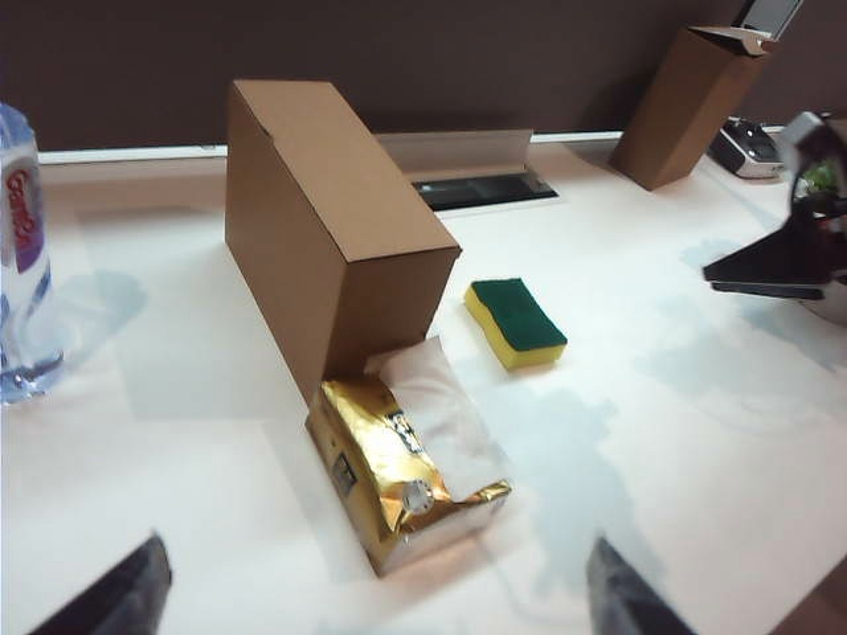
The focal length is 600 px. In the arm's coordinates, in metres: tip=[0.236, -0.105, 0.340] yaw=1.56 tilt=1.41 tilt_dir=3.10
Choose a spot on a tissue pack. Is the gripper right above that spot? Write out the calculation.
Tissue pack: pixel (399, 470)
Going straight down, the gripper lands: below the picture
Gap right in the picture ~ 0.038 m
Gap up in the picture ~ 0.207 m
Picture right, in the arm's axes = (cos(yaw), sin(yaw)) = (cos(1.56), sin(1.56)) = (0.011, 1.000)
Picture up, in the arm's axes = (-sin(yaw), cos(yaw)) = (-1.000, 0.011)
Move = gap right * picture right + gap up * picture up = 0.038 * (0.011, 1.000) + 0.207 * (-1.000, 0.011) = (-0.207, 0.040) m
Goal = tip + move = (0.236, -0.105) + (-0.207, 0.040) = (0.029, -0.065) m
Length of the move = sqrt((-0.207)**2 + 0.040**2) = 0.211 m
Lined up (within 0.02 m)? 0.211 >= 0.02, so no
